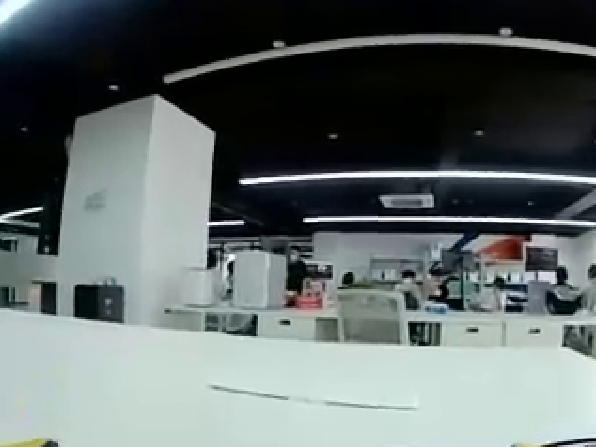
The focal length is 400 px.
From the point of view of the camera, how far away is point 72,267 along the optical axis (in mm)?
3253

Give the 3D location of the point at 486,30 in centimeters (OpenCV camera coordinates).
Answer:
(137.2, -146.0, 244.4)

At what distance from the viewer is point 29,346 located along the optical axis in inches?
28.94

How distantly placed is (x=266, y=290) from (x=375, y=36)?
200.9 cm

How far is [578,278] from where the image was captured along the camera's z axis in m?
4.979

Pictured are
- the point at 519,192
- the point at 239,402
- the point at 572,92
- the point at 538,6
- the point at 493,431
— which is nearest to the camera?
the point at 493,431

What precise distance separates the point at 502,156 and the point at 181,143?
3707 millimetres

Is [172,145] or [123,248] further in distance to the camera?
[172,145]

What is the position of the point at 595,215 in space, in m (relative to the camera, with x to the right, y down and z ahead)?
(4.577, -0.314, 4.886)

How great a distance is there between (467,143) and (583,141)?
1.467 m

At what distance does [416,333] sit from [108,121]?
10.699 feet

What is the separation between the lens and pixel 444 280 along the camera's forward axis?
5354mm

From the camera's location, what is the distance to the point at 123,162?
328.1cm

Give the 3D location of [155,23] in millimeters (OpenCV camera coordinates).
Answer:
(-1005, -1500, 2508)

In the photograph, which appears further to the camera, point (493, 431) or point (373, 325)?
point (373, 325)

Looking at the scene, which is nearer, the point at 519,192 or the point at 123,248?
the point at 123,248

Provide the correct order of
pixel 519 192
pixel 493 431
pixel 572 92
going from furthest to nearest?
pixel 519 192 > pixel 572 92 > pixel 493 431

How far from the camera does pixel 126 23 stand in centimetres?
245.0

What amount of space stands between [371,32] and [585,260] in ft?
16.004

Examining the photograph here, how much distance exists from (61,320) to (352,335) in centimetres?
160.1

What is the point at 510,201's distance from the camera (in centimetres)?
525.7

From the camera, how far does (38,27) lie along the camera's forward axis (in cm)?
225.7

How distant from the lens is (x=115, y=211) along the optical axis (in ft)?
10.513
